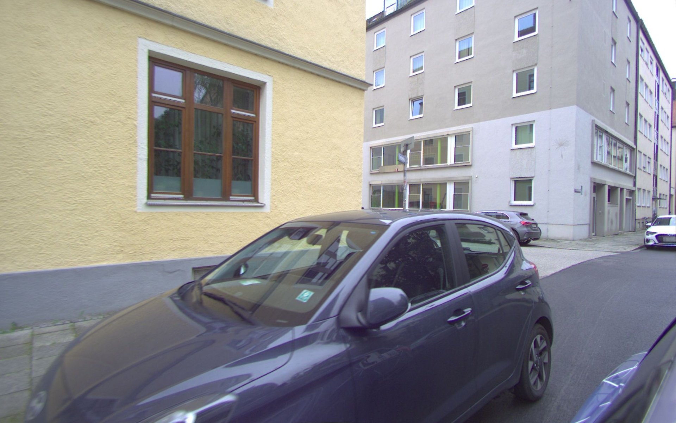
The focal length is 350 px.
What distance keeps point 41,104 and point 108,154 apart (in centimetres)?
82

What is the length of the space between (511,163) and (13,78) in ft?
64.3

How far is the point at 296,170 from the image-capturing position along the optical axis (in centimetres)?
629

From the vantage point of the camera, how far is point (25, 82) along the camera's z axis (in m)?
3.87

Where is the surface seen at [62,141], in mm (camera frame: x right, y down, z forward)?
(-3185, -744, 4106)

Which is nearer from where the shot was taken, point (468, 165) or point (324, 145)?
point (324, 145)

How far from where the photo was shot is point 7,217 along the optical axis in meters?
3.81

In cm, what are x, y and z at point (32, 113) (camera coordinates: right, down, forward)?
(-337, -101, 392)

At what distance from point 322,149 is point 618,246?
46.5 feet

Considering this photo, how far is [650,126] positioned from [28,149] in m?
39.1

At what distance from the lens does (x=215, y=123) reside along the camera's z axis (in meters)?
5.90

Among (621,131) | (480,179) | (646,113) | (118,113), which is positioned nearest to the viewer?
(118,113)

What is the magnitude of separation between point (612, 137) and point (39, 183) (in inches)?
1024

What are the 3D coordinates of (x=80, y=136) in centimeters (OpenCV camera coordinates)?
(-305, -82, 422)

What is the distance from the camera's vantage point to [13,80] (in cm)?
380

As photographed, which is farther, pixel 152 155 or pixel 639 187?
pixel 639 187

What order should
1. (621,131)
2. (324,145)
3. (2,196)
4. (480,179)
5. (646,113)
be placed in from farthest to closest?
(646,113)
(621,131)
(480,179)
(324,145)
(2,196)

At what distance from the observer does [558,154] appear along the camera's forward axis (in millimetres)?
16844

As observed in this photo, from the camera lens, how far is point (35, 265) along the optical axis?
3.97m

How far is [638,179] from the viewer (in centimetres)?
2508

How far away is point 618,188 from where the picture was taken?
71.5 feet

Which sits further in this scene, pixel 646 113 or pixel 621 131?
pixel 646 113

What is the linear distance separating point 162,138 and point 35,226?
6.41 feet
